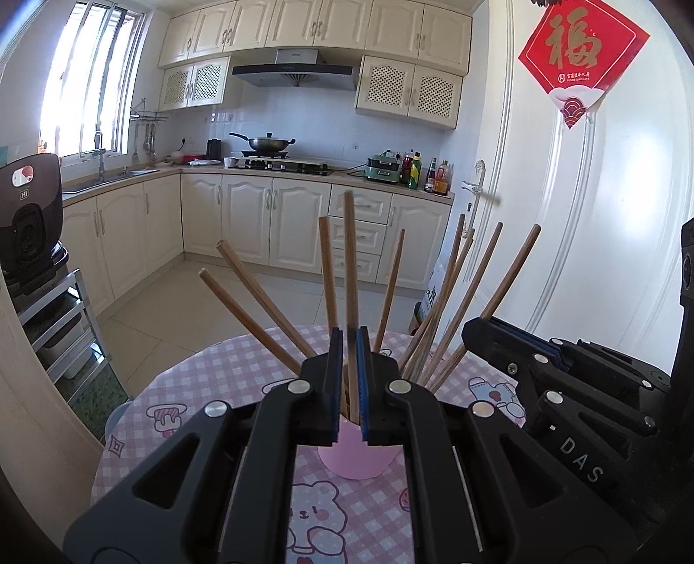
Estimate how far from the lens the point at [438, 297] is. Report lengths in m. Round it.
0.21
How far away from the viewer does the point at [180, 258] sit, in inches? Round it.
75
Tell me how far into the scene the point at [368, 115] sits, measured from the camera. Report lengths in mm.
1921
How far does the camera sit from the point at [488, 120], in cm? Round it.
64
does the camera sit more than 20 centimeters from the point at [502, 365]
No
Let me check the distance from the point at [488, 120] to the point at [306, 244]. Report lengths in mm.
1458
